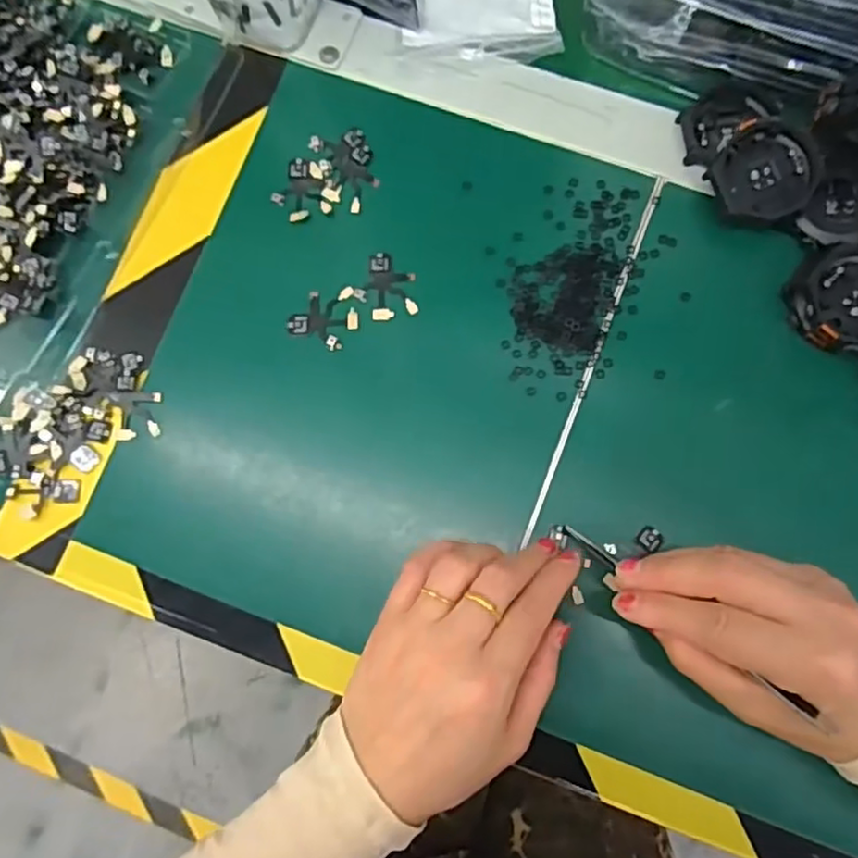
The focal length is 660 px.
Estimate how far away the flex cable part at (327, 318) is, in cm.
33.6
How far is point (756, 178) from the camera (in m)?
0.320
